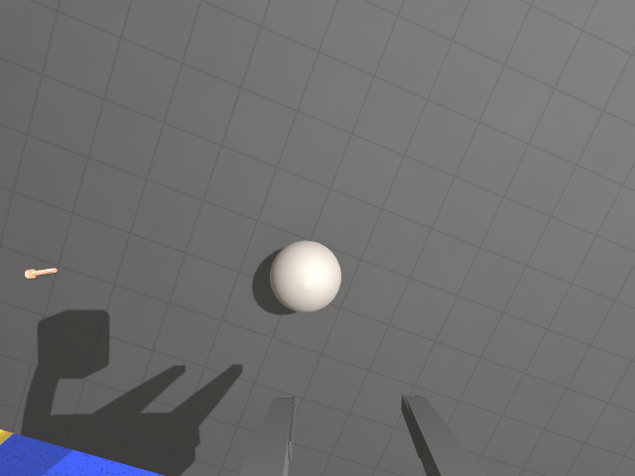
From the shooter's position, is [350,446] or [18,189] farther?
[350,446]

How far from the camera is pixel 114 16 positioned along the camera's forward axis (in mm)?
247

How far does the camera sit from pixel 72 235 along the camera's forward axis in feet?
0.897

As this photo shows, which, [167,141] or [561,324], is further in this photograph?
[561,324]

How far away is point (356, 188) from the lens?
0.911 feet

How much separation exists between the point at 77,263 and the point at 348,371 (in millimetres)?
258

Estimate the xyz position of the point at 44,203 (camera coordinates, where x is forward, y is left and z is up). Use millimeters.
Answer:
(268, 226, 28)

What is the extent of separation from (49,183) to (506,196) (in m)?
0.386

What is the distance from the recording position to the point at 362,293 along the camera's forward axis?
29.4 centimetres

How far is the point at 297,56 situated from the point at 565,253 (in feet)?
0.958

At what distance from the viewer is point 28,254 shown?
27.4 cm

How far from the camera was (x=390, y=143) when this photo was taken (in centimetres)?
27.3

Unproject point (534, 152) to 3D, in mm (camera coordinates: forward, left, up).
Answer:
(279, -187, 74)

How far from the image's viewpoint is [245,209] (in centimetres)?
27.6

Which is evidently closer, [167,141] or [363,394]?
[167,141]

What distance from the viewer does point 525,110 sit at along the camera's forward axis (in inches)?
10.76

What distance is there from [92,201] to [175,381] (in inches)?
6.86
